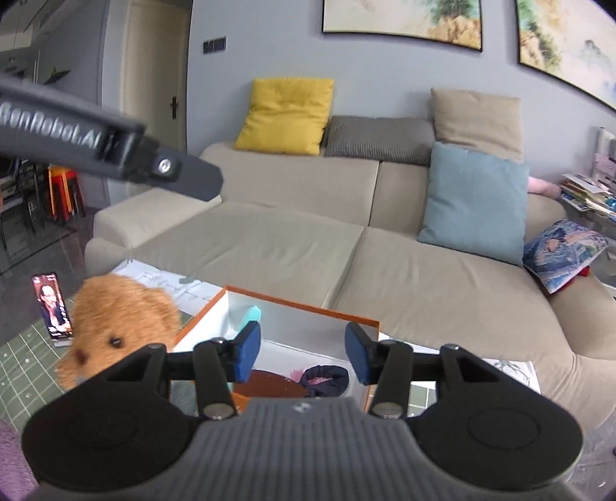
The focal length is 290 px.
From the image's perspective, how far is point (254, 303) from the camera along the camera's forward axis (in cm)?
51.5

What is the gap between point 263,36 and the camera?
1.178 meters

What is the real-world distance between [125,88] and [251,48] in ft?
4.794

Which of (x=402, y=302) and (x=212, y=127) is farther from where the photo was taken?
(x=212, y=127)

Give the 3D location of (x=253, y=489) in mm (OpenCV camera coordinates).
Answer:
(-9, 40, 38)

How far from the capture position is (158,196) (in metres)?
1.122

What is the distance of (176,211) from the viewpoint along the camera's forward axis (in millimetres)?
1105

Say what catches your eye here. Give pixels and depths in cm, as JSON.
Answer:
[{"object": "orange box", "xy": [300, 308], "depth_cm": 48.7}, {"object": "teddy bear", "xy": [119, 328], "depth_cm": 18.7}]

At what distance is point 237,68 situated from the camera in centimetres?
130.7

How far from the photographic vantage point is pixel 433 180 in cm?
100.1

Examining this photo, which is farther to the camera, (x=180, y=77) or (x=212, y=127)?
(x=180, y=77)

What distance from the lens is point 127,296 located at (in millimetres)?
198

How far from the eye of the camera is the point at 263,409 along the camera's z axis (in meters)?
0.061

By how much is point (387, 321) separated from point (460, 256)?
0.445 meters

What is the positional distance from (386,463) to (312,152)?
1277 mm

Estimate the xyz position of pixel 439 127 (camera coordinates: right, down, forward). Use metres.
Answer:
(0.584, -0.570, 1.048)

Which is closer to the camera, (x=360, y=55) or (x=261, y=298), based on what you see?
(x=261, y=298)

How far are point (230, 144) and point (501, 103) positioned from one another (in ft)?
4.358
